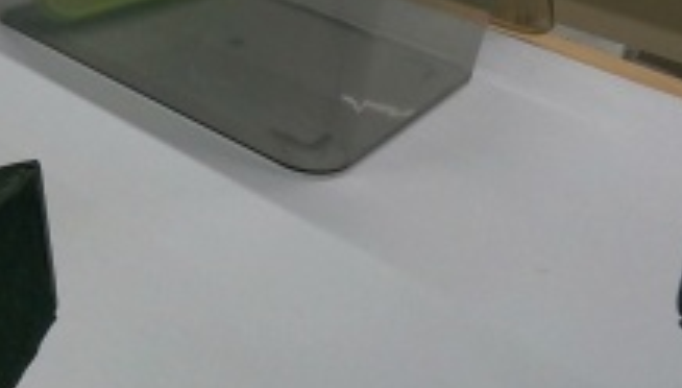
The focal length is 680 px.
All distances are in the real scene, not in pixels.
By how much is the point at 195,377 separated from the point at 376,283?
7.2 centimetres

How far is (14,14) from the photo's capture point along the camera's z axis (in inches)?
13.34

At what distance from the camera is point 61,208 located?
236mm

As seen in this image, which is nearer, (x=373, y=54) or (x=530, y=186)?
(x=373, y=54)

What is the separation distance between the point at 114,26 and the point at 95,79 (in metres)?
0.030

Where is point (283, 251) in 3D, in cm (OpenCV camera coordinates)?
(-2.0, 2.0, 23.8)

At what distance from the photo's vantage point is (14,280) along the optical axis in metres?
0.081

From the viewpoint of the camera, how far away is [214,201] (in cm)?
25.5

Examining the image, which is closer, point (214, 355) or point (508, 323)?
point (214, 355)

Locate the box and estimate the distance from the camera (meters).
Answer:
[254,17], 0.254 meters

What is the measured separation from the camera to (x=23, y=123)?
0.276 metres

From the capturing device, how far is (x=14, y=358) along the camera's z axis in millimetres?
82

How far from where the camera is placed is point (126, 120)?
0.956 feet

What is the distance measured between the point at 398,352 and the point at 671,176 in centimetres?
19.2

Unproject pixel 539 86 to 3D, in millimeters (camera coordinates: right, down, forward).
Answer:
(114, -63, 395)

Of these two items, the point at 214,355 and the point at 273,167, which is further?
the point at 273,167

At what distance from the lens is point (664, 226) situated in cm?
29.3

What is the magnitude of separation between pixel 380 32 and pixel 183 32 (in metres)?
0.085
